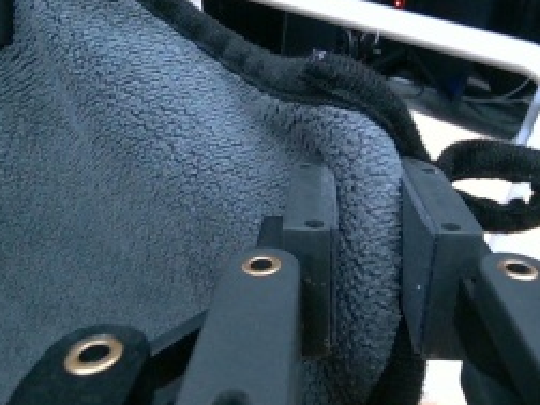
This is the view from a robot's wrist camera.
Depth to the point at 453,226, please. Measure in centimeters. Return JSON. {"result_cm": 7.3}
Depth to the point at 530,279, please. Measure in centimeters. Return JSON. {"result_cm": 6.4}
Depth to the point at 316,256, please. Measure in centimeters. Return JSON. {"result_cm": 7.6}
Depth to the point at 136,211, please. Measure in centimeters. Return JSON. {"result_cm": 13.1}
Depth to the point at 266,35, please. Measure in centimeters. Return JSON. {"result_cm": 169.7}
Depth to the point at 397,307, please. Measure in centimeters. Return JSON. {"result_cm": 8.7}
